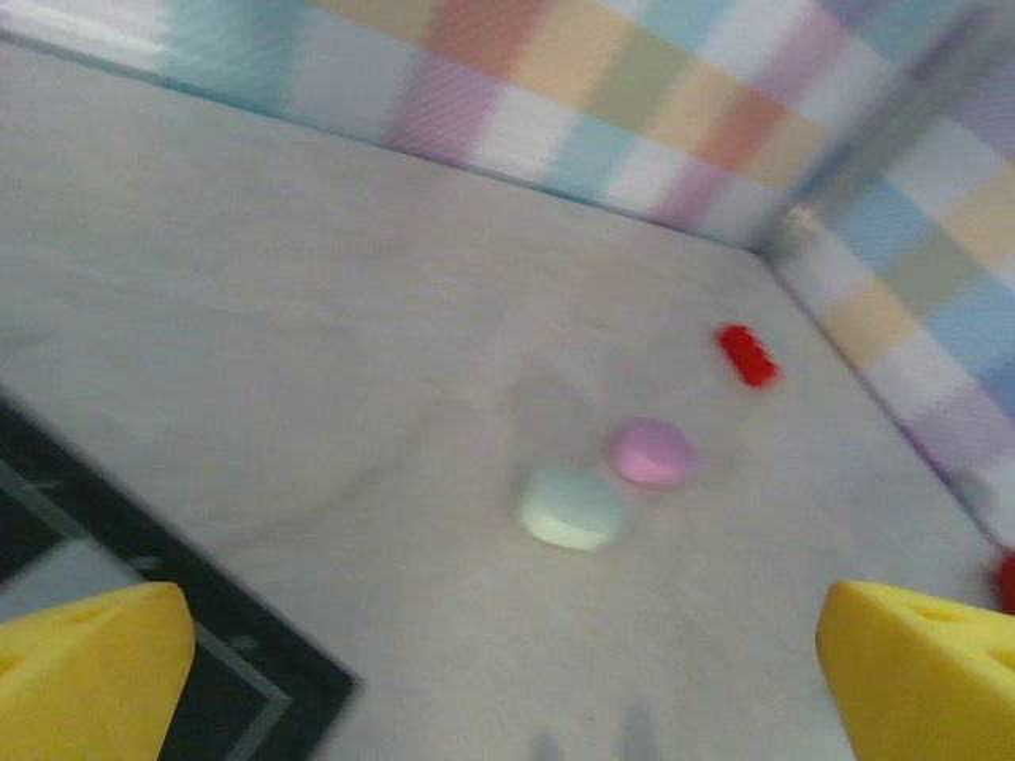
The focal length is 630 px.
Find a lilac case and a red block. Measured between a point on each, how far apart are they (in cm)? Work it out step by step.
Lilac case: pixel (654, 452), depth ≈ 39.1 cm
Red block: pixel (746, 354), depth ≈ 58.3 cm
Gap across the image ≈ 15.2 cm
Depth gap = 58.3 - 39.1 = 19.2 cm
Straight-line distance = √(gap across the image² + depth gap²) = √(15.2² + 19.2²) = 24.5 cm
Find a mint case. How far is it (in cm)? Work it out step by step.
Location: (571, 508)
Opposite edges: (520, 494), (624, 520)
Size in the image = √((624 - 520)² + (520 - 494)²) = 107 px
Physical size ≈ 6.0 cm
Depth = focal length × physical size / size in the image = 630 × 6.0 / 107 = 35.3 cm
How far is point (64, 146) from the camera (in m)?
0.345
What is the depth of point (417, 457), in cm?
32.7
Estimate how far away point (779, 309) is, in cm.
75.8
